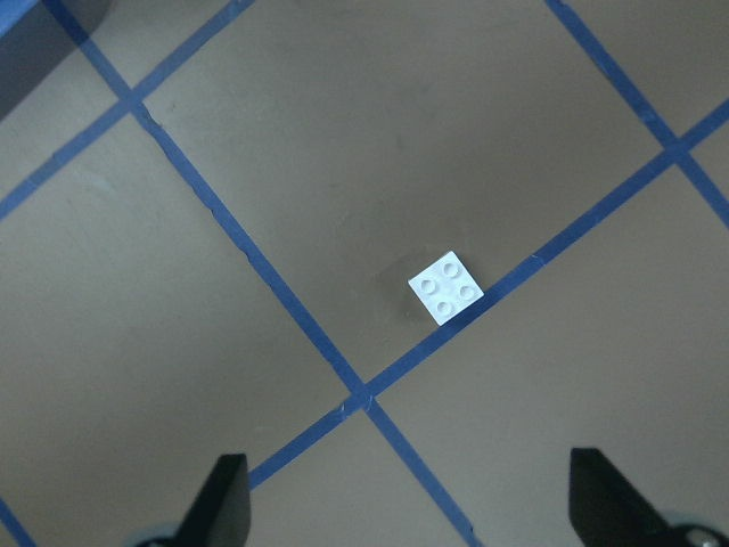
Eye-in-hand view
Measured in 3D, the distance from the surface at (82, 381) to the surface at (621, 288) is 0.342 meters.
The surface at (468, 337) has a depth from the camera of 0.324 meters.
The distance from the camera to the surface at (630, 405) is 0.318 meters.
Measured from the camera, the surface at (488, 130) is 0.319 meters away.
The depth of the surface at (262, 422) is 0.334 meters.
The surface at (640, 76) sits 0.312 meters from the camera.
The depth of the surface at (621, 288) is 0.317 meters.
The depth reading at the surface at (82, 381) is 0.341 meters.
